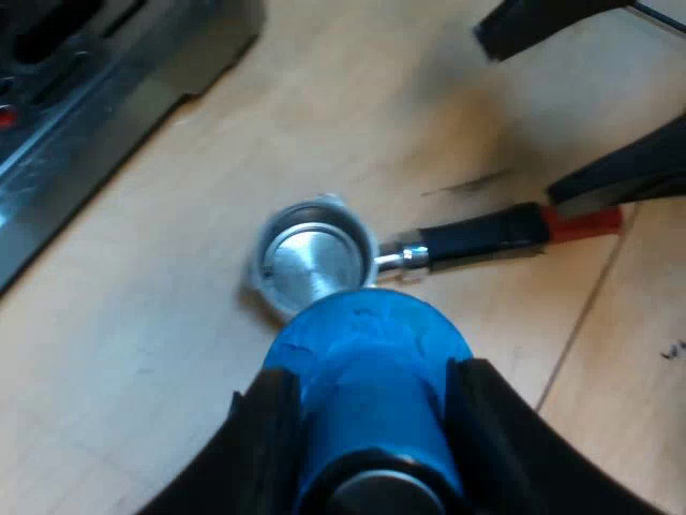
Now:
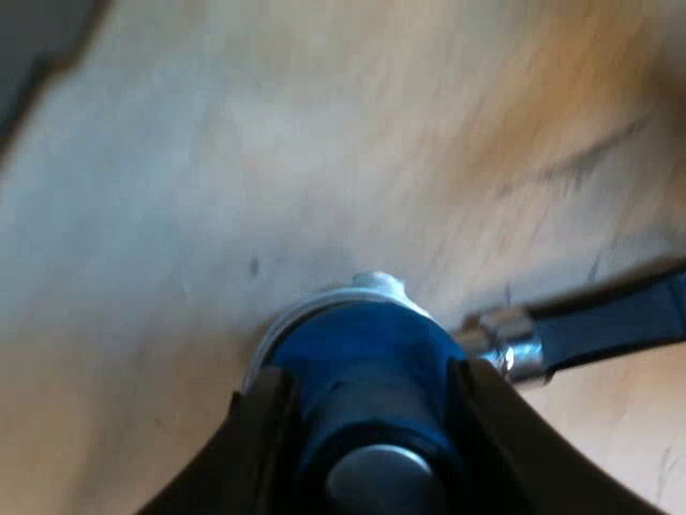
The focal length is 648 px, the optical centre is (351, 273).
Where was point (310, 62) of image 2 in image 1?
[314, 108]
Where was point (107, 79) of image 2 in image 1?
[201, 105]
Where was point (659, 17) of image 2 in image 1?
[526, 106]
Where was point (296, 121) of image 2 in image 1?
[303, 137]
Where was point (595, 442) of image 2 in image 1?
[470, 334]
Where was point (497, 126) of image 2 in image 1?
[422, 152]
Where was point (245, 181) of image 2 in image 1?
[270, 164]
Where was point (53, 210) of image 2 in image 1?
[161, 165]
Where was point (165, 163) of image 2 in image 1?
[226, 149]
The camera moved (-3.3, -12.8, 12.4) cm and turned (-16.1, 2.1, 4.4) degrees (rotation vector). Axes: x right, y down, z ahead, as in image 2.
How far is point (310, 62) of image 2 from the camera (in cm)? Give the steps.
Same point in image 1: (314, 108)
Lens distortion: small
Without the rotation = (314, 108) rotated by (16.1, -2.1, -4.4) degrees = (262, -103)
Disparity in y = -103 - 62 = -165 px
Pixels from centre = -103 - 273 = -376 px
Depth = (focal length * move down - pixels from centre * move ahead) / disparity = (648 * (-12.8) - (-376) * 12.4) / (-165) = (-8294.4 - (-4662.4)) / (-165) = -3632 / (-165) = 22.0 cm
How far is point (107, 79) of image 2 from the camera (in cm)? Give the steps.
Same point in image 1: (201, 105)
Lens distortion: small
Without the rotation = (201, 105) rotated by (16.1, -2.1, -4.4) degrees = (134, -98)
Disparity in y = -98 - 79 = -177 px
Pixels from centre = -98 - 273 = -371 px
Depth = (focal length * move down - pixels from centre * move ahead) / disparity = (648 * (-12.8) - (-371) * 12.4) / (-177) = (-8294.4 - (-4600.4)) / (-177) = -3694 / (-177) = 20.9 cm
